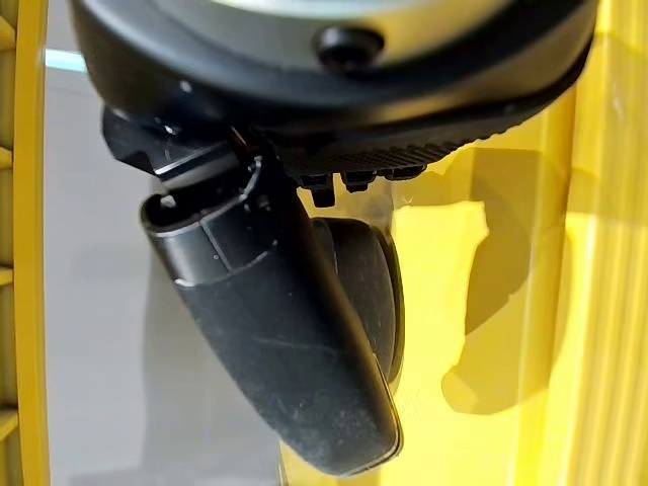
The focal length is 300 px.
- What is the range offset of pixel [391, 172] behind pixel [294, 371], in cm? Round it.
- About 3 cm
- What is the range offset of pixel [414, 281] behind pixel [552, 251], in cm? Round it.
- About 6 cm
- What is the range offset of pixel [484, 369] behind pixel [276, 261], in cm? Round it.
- About 7 cm
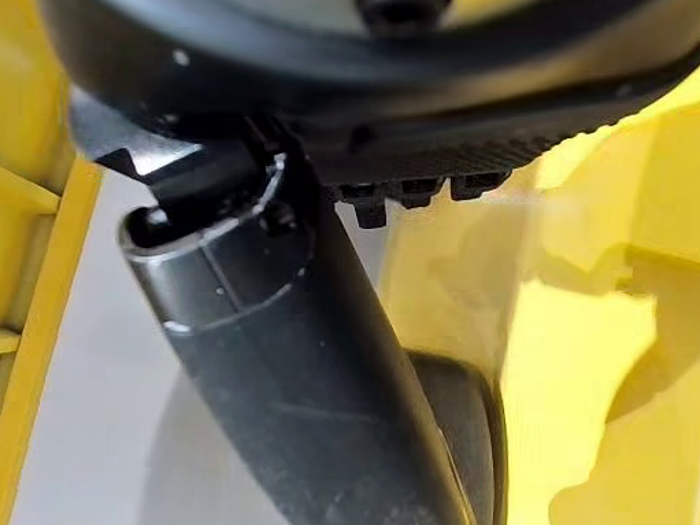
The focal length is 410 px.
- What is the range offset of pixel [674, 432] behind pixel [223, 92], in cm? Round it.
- About 7 cm
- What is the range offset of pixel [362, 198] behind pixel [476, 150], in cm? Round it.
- About 2 cm
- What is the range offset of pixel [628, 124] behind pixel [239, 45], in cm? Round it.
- About 11 cm
